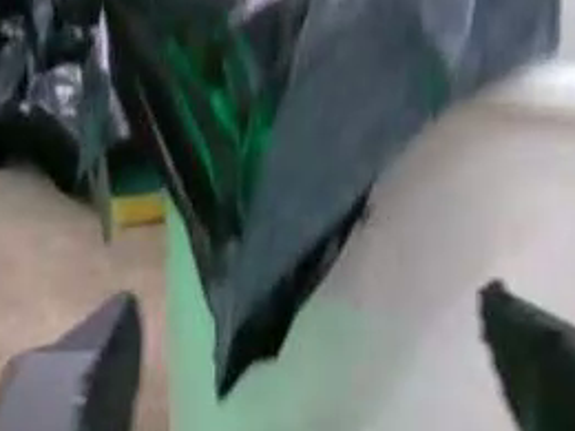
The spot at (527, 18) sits 0.213m from the camera.
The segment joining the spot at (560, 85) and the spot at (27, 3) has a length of 0.835m.
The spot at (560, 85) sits 0.224m from the camera.
